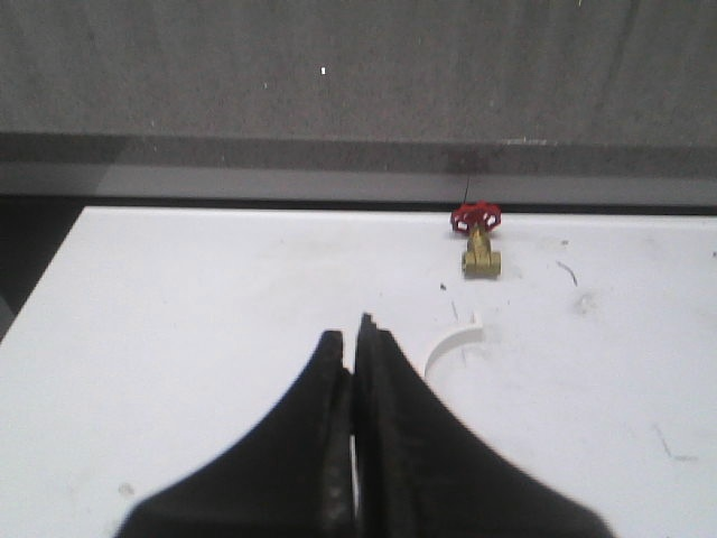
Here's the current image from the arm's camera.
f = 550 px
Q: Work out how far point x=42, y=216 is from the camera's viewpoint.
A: 625mm from the camera.
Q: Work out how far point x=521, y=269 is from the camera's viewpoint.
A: 545mm from the camera.
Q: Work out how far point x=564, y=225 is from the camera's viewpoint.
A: 593mm from the camera.
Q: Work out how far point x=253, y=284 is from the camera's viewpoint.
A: 530mm from the camera.
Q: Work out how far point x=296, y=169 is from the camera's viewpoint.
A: 586mm from the camera.
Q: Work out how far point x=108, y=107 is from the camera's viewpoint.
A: 570mm from the camera.
